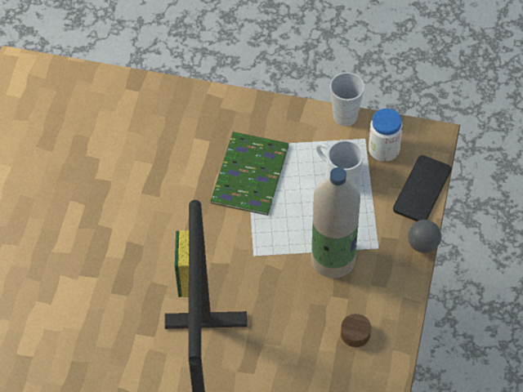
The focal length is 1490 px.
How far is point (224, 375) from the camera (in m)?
2.849
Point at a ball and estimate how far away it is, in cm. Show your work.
Pixel: (424, 236)
Edge pixels: (408, 236), (440, 236)
Size in pixels = 440 - 408 = 32 px
Real size: about 6.4 cm
Depth = focal length * real size / size in pixels = 1490 * 6.4 / 32 = 298.0 cm
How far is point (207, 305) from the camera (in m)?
2.837
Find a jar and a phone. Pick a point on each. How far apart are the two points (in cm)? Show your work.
Jar: pixel (385, 135), depth: about 302.1 cm
Phone: pixel (422, 189), depth: about 305.8 cm
Difference in the image plane: about 13.4 cm
Depth difference = 305.8 - 302.1 = 3.7 cm
Straight-line distance = sqrt(difference in the image plane^2 + depth difference^2) = sqrt(13.4^2 + 3.7^2) = 13.9 cm
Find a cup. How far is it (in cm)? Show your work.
Pixel: (346, 97)
Edge pixels: (347, 72), (347, 126)
Size in pixels = 126 - 72 = 54 px
Real size: about 11.8 cm
Depth = focal length * real size / size in pixels = 1490 * 11.8 / 54 = 325.6 cm
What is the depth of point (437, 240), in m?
2.946
